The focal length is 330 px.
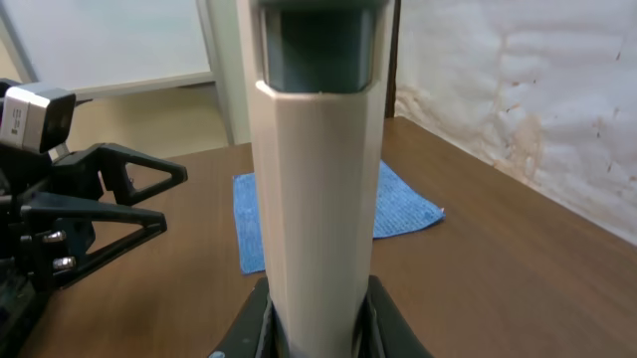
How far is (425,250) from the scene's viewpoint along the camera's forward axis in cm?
44.3

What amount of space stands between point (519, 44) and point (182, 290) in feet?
2.068

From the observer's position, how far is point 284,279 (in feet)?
0.219

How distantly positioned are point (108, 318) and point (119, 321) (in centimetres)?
1.8

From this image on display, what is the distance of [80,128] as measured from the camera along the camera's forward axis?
51.93 inches

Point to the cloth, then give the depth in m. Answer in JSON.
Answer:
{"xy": [398, 211], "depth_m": 0.522}

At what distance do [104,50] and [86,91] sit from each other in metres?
0.170

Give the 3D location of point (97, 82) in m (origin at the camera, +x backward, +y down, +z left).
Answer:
(-1.234, -0.379, 0.838)

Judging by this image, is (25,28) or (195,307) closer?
(195,307)

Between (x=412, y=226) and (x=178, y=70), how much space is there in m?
1.202

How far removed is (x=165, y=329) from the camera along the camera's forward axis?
0.367 meters

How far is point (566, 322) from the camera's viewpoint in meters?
0.328

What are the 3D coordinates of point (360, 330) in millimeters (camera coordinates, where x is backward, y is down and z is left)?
(-75, 35, -10)

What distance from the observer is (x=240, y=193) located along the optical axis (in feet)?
2.057

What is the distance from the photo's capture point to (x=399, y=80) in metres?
0.920

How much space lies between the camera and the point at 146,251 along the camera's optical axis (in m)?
0.500

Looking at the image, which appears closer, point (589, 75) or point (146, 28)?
point (589, 75)

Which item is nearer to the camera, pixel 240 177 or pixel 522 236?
pixel 522 236
